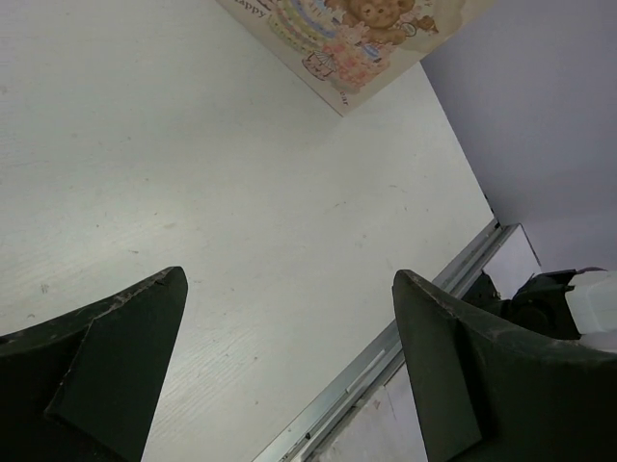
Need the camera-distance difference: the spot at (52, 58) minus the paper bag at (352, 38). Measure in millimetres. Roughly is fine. approximately -93 millimetres
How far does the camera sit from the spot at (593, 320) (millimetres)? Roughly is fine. approximately 406 millimetres
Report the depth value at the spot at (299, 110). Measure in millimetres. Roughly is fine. approximately 457 millimetres
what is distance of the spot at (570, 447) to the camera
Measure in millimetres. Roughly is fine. approximately 56 millimetres
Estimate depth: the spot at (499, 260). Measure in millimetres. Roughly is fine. approximately 652 millimetres
